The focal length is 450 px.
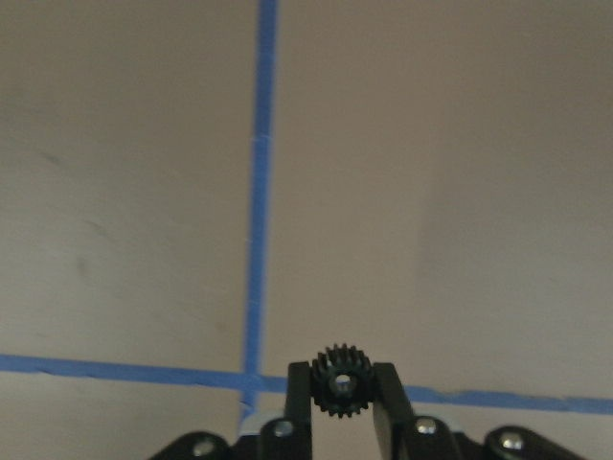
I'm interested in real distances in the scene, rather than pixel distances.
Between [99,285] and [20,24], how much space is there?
14.4 cm

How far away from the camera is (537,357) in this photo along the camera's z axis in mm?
268

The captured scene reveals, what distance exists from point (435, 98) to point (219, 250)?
146mm

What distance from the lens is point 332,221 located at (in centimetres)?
25.2

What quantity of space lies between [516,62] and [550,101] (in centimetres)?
2.9

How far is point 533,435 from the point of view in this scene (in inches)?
4.16

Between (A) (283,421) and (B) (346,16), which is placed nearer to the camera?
(A) (283,421)

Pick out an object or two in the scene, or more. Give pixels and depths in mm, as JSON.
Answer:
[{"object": "small black toothed bearing gear", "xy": [339, 381], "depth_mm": 140}]

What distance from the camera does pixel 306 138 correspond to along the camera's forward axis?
0.24 m

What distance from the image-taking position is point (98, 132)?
0.24 m

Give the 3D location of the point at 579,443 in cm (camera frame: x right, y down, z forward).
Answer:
(17.1, 13.4, 27.8)

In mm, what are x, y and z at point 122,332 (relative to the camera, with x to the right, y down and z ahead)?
(-108, 59, 258)

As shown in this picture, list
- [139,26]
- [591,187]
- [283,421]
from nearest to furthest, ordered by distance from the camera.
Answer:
[283,421] < [139,26] < [591,187]

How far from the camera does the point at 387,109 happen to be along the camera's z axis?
0.24 meters

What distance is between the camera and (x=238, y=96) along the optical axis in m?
0.24

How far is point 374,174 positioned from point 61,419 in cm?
23.4

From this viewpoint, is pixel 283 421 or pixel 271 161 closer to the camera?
pixel 283 421

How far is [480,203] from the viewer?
0.25 meters
